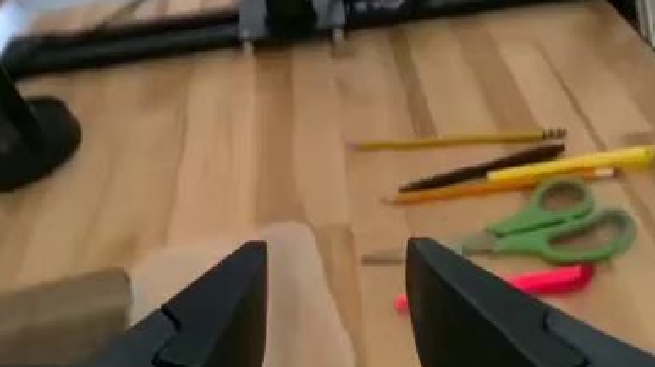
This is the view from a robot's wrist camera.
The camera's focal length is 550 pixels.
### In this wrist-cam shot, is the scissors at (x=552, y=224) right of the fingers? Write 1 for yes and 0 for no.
1

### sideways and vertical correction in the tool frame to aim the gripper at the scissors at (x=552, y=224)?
right 18.4 centimetres and down 12.0 centimetres

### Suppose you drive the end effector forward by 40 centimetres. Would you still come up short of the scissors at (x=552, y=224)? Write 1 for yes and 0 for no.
0

